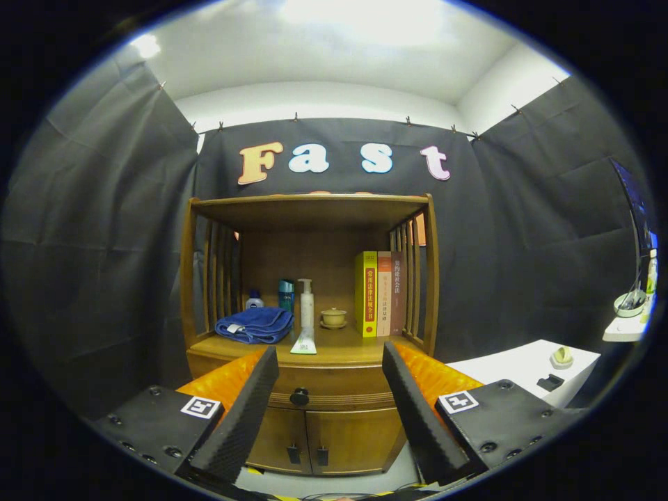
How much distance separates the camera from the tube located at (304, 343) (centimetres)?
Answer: 53.7 cm.
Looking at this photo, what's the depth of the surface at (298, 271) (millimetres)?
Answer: 829 mm.
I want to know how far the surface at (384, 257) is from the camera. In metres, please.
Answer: 0.663 m.
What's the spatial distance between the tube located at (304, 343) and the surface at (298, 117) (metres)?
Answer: 1.749 m.
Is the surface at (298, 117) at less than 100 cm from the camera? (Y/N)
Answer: N.
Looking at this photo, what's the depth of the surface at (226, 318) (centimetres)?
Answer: 58.5 cm.
